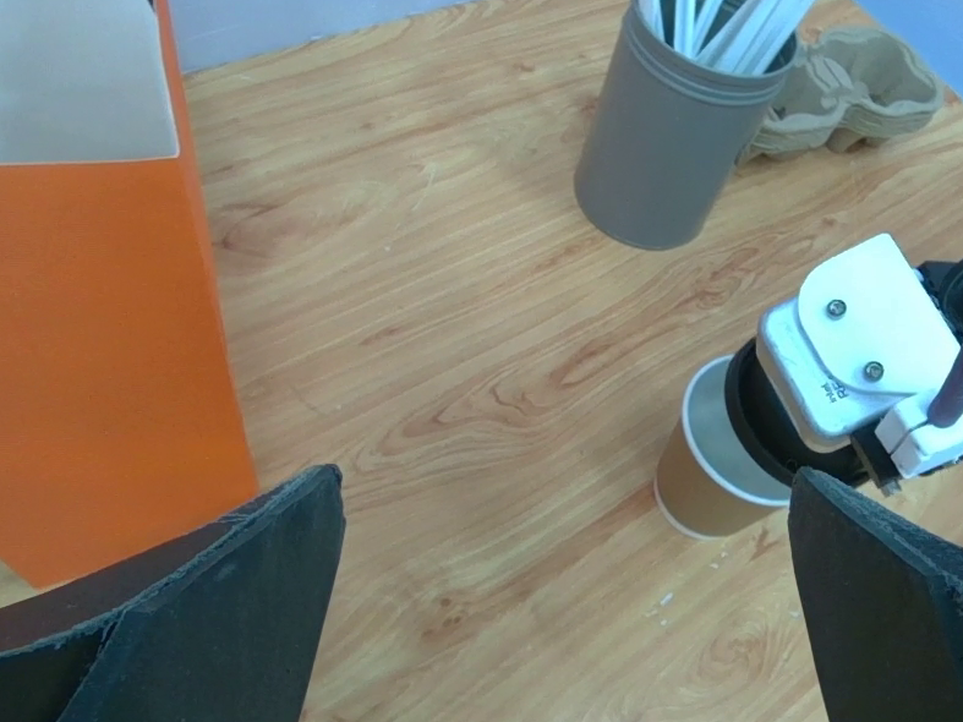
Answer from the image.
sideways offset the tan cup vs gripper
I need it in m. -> right 0.076
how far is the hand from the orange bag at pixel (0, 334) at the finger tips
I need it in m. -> 0.190
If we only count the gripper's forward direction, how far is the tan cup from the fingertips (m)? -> 0.142
